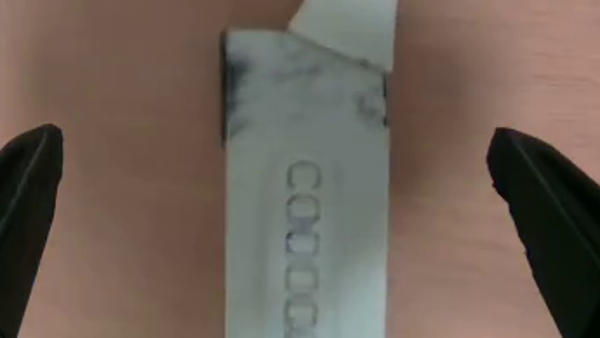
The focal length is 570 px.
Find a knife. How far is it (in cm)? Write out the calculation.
Position in the image: (306, 136)
Endpoints: (225, 143), (388, 154)
Apparent size = sqrt((388 - 225)^2 + (154 - 143)^2) = 163 px
Real size ≈ 4.2 cm
Distance = focal length * real size / apparent size = 570 * 4.2 / 163 = 14.7 cm
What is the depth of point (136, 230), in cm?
15.7
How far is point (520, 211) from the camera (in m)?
0.11
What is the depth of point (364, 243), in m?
0.14
